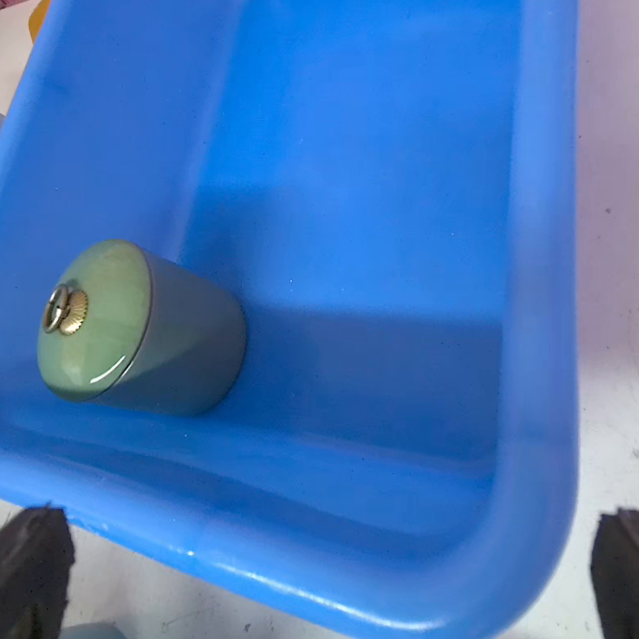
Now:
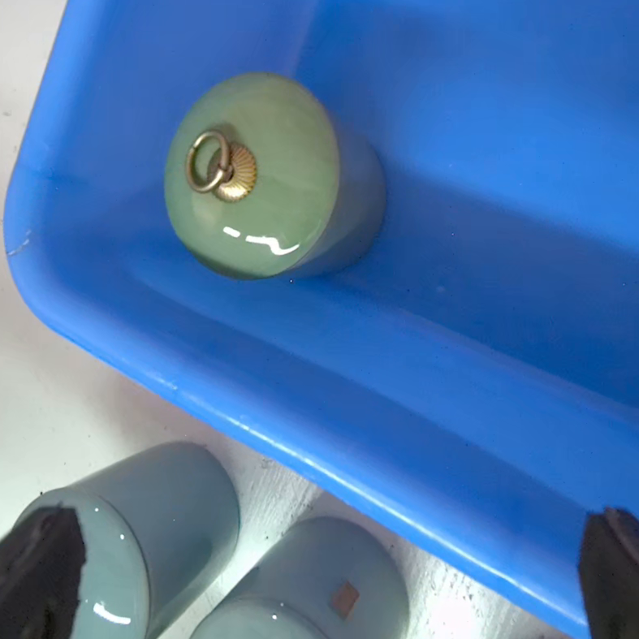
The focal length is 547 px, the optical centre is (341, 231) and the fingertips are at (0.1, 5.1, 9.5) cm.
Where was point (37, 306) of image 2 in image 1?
out of view
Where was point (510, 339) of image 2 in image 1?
[357, 427]
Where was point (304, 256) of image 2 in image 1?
[132, 369]
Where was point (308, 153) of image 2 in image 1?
[126, 284]
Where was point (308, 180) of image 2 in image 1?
[126, 304]
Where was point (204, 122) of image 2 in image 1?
[60, 284]
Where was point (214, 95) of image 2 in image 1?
[72, 264]
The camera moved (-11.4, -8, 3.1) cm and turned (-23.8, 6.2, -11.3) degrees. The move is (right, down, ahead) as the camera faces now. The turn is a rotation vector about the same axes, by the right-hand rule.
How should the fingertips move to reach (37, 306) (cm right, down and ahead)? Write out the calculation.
Match in image 1: out of view, so can't triangulate
Depth ≈ 20.6 cm
Right of the camera ≈ -11.4 cm
Down from the camera ≈ 2.6 cm
From the fingertips = (right, down, depth) − fingertips = (-11.4, 2.6, 20.6) − (0.1, 5.1, 9.5) = (-11.5, -2.5, 11.1) cm
Between the fingers? no
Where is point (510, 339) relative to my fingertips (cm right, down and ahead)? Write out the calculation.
Match in image 1: (357, 427)
Lens distortion: small
Corrected for the turn = (357, 427) rotated by (23.8, -6.2, 11.3) degrees = (283, 187)
Parallax in x = 283 − 510 = -227 px
Pixels from centre = 283 − 341 = -58 px
Depth = (focal length × move right − pixels from centre × move ahead) ÷ parallax = (547 × (-11.4) − (-58) × 3.1) ÷ (-227) = (-6235.8 − (-179.8)) ÷ (-227) = -6056 ÷ (-227) = 26.7 cm
Right of the camera ≈ 8.3 cm
Down from the camera ≈ 4.9 cm
From the fingertips = (right, down, depth) − fingertips = (8.3, 4.9, 26.7) − (0.1, 5.1, 9.5) = (8.2, -0.2, 17.2) cm
Between the fingers? no
